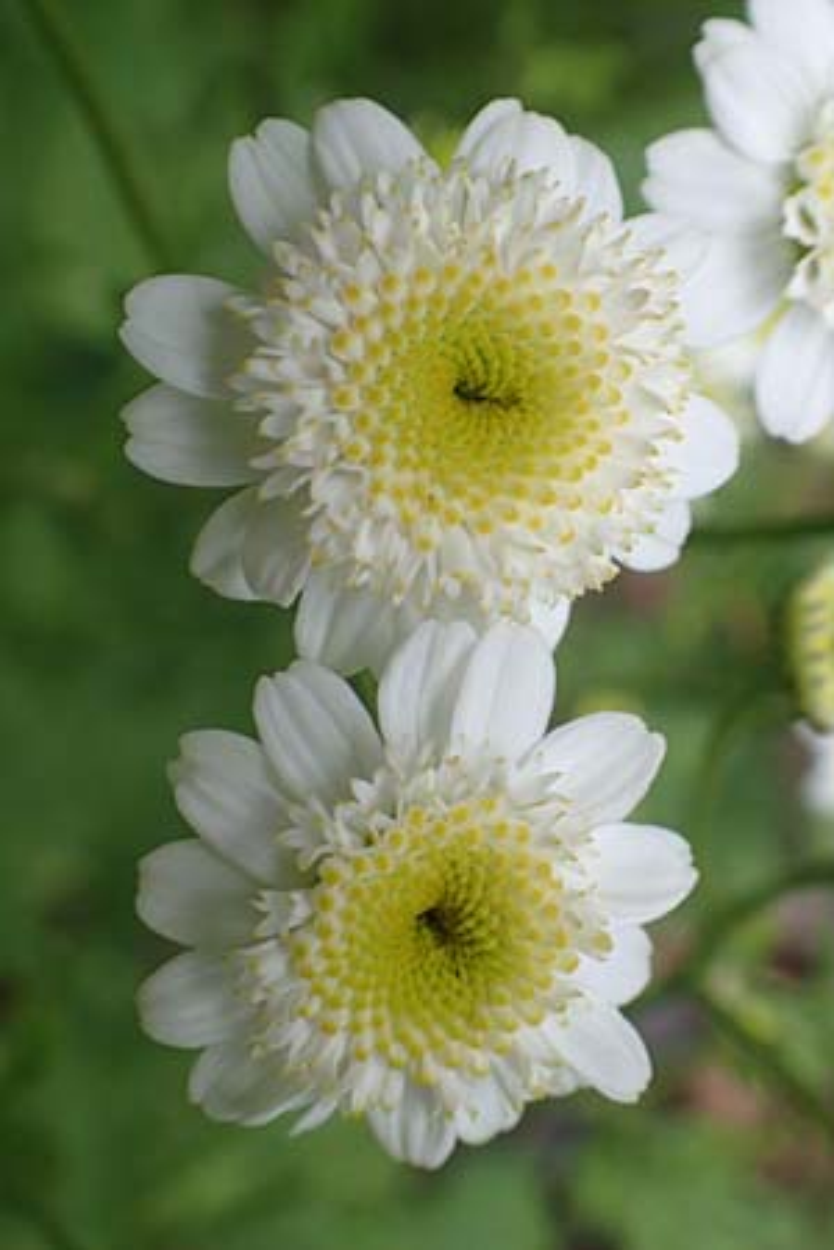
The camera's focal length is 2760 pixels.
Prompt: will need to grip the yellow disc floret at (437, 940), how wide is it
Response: Somewhere near 11 millimetres.

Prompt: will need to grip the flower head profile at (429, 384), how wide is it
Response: Somewhere near 22 millimetres.

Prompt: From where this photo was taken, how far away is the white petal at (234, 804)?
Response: Looks like 102 millimetres.

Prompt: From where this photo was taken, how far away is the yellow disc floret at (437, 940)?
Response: It's about 102 millimetres away.

